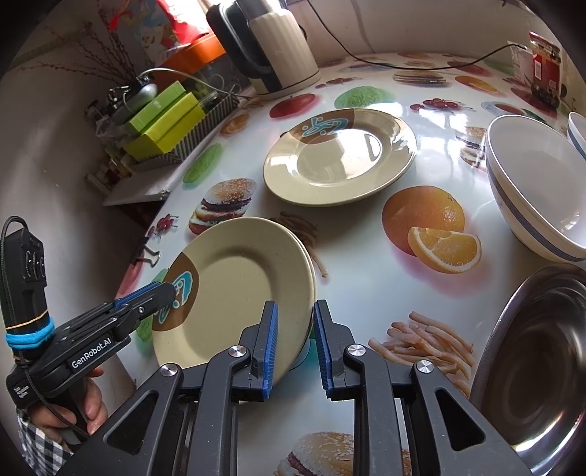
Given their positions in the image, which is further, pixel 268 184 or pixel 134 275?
pixel 134 275

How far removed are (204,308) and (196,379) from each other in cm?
10.7

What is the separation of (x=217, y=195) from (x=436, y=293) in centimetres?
25.2

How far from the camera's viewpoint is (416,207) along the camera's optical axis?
14.8 cm

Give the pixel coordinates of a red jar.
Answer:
[545,69]

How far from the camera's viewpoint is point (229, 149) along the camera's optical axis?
0.318 m

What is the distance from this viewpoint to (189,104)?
39.3 cm

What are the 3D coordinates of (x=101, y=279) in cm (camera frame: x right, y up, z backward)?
(-86.2, -13.8, -73.5)

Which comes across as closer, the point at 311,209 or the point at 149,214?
the point at 311,209

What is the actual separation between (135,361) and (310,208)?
0.844 feet

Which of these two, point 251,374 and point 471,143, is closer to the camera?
point 251,374

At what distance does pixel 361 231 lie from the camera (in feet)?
0.520

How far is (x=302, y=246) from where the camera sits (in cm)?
14.2

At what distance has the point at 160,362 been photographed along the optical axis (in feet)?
0.461

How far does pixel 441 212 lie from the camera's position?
0.452ft

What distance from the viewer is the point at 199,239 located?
0.627 feet

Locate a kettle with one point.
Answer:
(271, 48)

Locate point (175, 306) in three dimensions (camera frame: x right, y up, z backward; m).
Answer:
(-0.102, -0.050, -0.171)

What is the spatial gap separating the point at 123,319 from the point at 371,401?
0.481ft

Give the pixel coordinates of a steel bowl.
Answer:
(530, 366)
